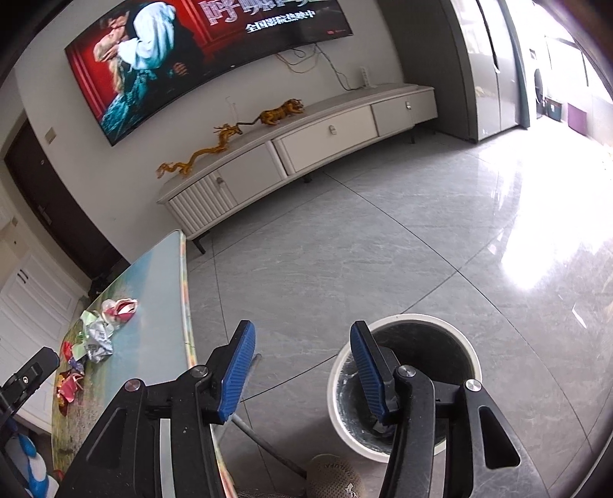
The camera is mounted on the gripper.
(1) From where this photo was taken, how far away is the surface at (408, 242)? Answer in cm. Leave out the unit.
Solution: 81.1
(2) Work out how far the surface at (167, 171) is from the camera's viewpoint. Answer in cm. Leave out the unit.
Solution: 113.5
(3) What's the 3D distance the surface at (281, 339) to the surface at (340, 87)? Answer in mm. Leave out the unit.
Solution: 1508
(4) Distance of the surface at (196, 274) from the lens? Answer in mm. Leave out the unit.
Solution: 1144
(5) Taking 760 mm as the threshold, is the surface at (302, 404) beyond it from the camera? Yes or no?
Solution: no
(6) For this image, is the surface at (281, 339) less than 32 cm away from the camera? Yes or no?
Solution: no
